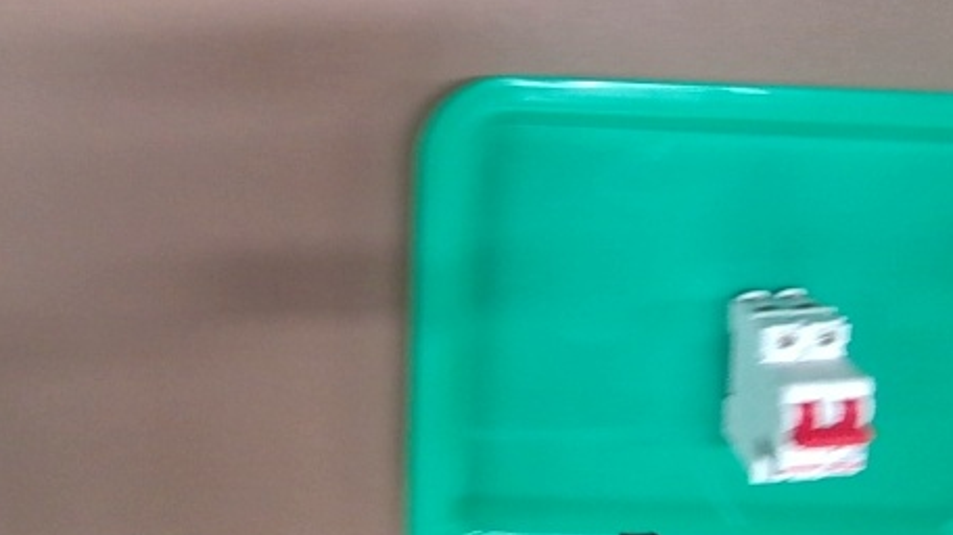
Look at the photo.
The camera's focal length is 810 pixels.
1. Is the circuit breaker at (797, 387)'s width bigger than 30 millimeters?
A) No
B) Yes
B) Yes
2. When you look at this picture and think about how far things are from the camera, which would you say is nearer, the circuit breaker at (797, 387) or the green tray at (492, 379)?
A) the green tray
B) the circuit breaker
B) the circuit breaker
